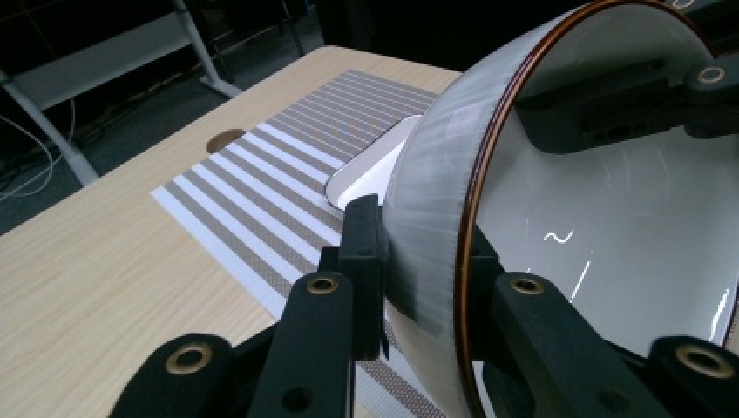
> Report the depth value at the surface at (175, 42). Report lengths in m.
1.822 metres
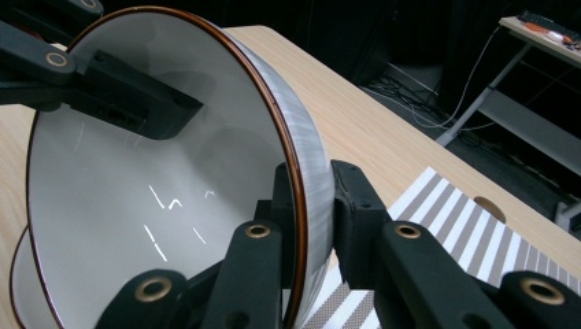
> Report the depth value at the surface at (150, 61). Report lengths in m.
0.098 metres
